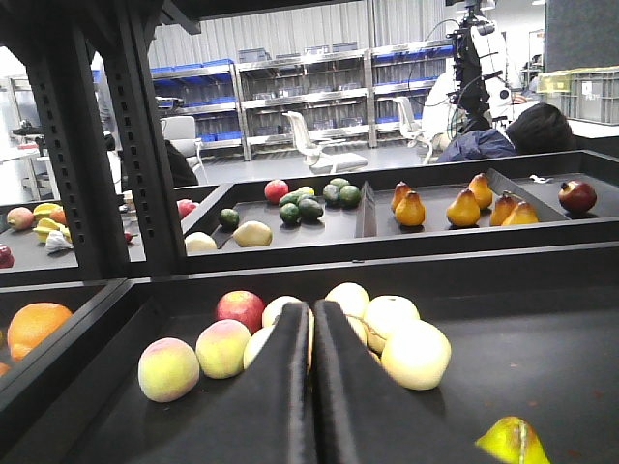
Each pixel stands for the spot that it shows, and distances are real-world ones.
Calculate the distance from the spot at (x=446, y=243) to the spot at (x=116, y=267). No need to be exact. I get 0.63 m.
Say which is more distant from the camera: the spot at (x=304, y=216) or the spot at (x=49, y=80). The spot at (x=304, y=216), I'd say.
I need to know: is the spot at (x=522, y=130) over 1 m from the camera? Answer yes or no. yes
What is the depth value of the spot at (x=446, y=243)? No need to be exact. It's 0.90 m away.
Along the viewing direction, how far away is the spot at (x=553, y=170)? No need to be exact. It's about 1.54 m away.
